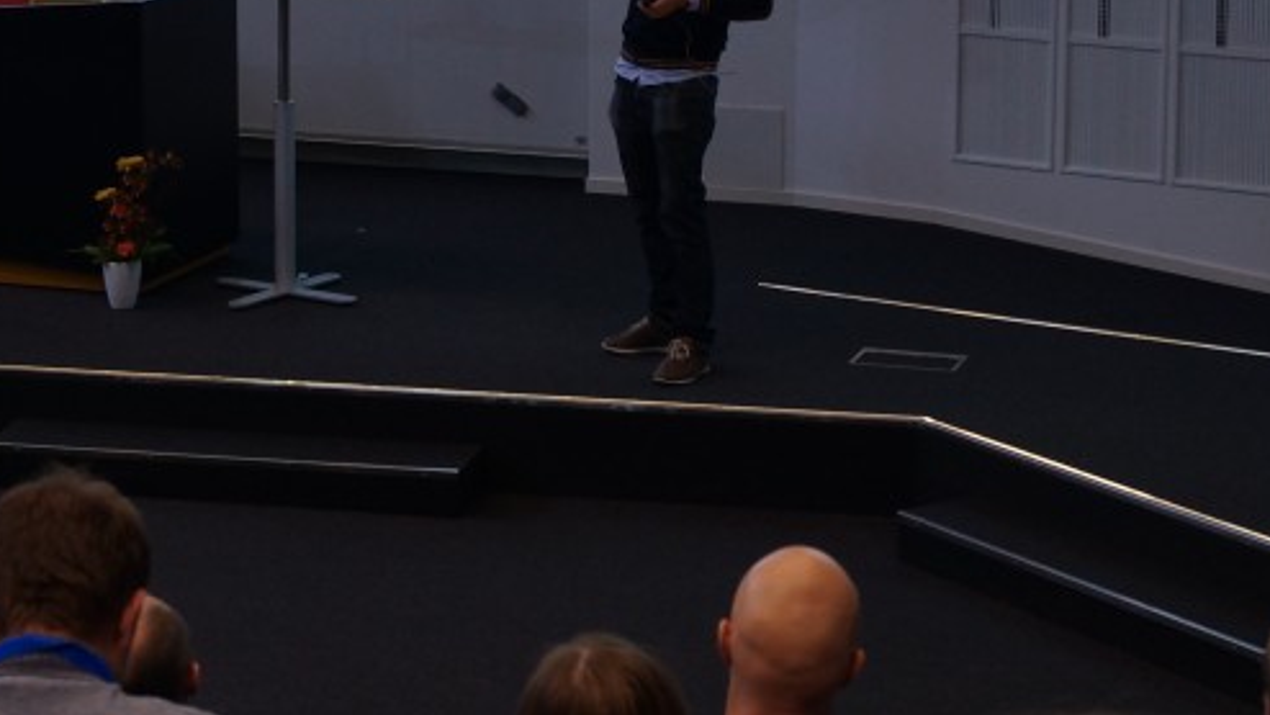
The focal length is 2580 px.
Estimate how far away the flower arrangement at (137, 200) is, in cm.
755.1
